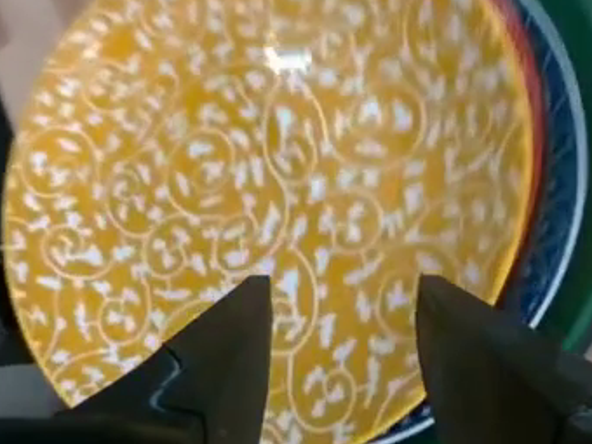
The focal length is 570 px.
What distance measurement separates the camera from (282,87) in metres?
0.221

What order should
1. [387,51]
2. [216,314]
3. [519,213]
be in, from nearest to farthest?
[216,314] < [519,213] < [387,51]

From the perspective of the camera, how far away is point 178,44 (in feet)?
0.797

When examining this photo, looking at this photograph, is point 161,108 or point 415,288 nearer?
point 415,288

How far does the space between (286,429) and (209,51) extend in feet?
0.496

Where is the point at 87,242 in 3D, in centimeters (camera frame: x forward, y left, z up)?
(24.3, 8.8, -0.9)

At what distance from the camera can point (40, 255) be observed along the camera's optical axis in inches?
9.59

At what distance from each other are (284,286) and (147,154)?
0.284 feet

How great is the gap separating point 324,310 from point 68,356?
0.347ft

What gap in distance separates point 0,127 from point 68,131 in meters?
0.146

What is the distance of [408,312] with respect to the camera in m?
0.181

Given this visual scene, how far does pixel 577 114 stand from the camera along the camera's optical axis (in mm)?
186

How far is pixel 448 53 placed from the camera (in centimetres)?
18.9

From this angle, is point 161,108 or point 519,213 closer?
point 519,213

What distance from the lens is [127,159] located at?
24.6 cm

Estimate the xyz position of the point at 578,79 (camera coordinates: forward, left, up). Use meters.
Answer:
(0.189, -0.097, 0.049)

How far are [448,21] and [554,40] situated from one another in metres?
0.039

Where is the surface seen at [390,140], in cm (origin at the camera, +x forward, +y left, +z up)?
(19.8, -3.3, 2.9)

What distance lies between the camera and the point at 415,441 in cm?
19.6

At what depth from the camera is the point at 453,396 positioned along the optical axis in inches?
3.46

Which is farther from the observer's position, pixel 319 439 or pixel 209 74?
pixel 209 74

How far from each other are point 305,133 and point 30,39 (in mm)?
256

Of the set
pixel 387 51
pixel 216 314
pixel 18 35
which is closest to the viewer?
pixel 216 314
